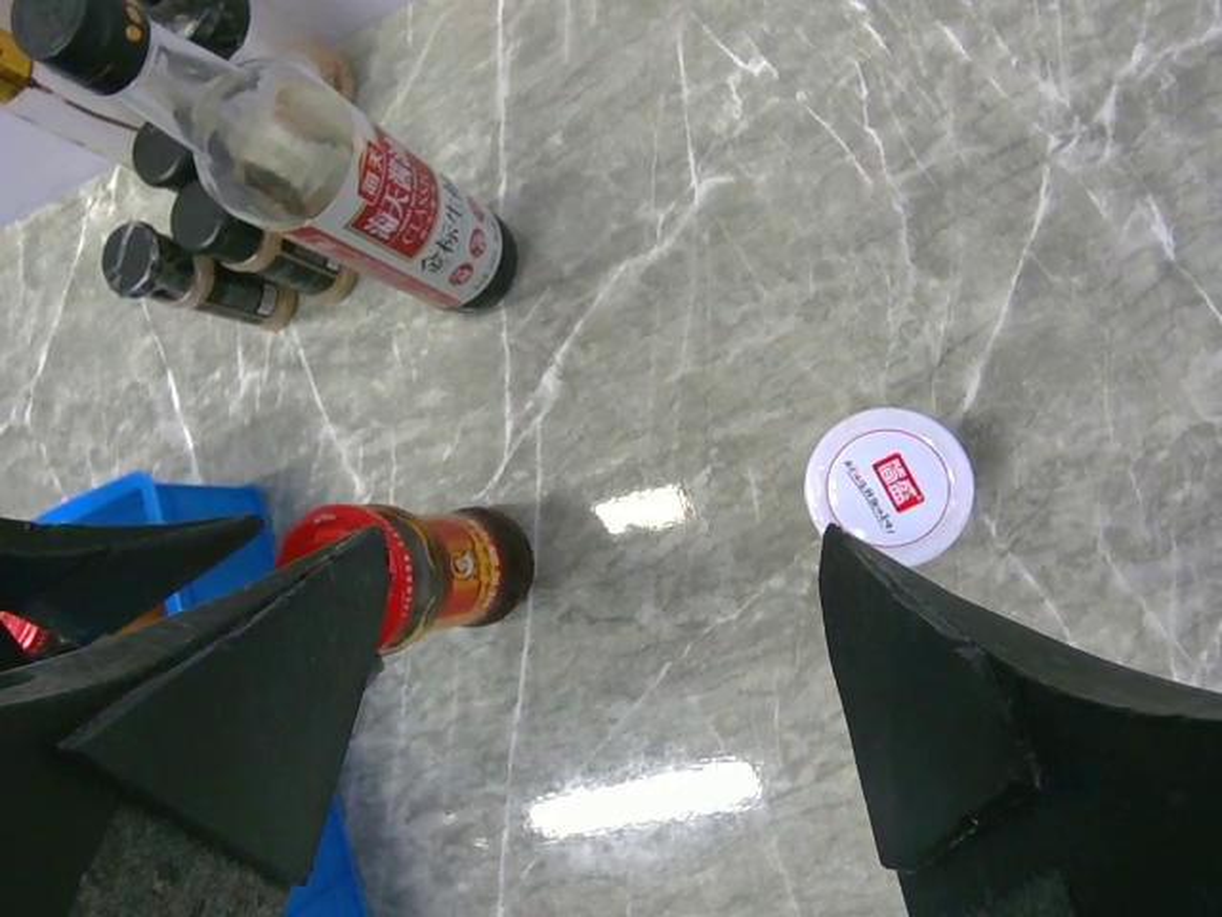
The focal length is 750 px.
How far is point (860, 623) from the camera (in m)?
0.122
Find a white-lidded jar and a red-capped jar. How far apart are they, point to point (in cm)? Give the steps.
White-lidded jar: pixel (888, 472), depth ≈ 28.2 cm
Red-capped jar: pixel (461, 564), depth ≈ 35.7 cm
Gap across the image ≈ 18.3 cm
Depth gap = 35.7 − 28.2 = 7.5 cm
Straight-line distance = √(gap across the image² + depth gap²) = √(18.3² + 7.5²) = 19.8 cm
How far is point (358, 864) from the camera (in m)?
0.450
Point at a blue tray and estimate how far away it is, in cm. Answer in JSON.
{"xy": [128, 501], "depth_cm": 42.3}
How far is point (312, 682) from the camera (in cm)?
11.5
